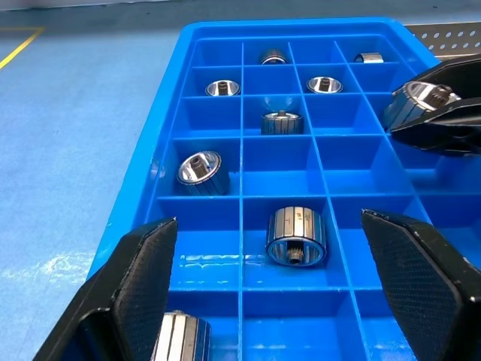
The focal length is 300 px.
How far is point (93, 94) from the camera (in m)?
0.330
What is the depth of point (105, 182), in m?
0.240
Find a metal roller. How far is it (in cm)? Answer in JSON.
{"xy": [296, 232], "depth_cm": 15.6}
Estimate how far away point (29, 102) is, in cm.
32.1
